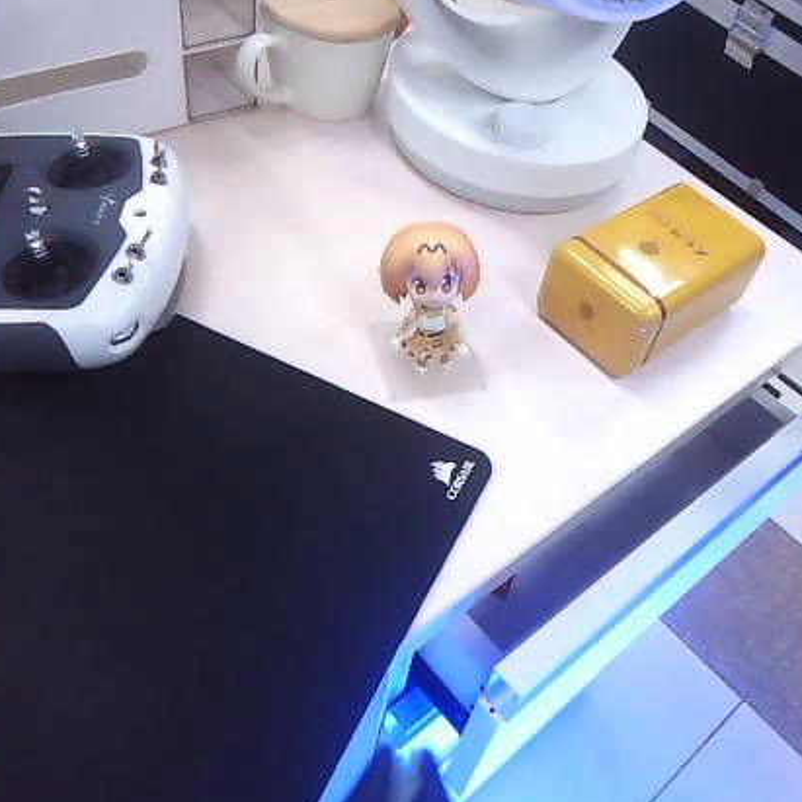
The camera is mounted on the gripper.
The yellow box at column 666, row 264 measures 8.9 centimetres across.
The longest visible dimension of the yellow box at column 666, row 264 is 14.4 centimetres.
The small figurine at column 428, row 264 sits 47.6 centimetres from the camera.
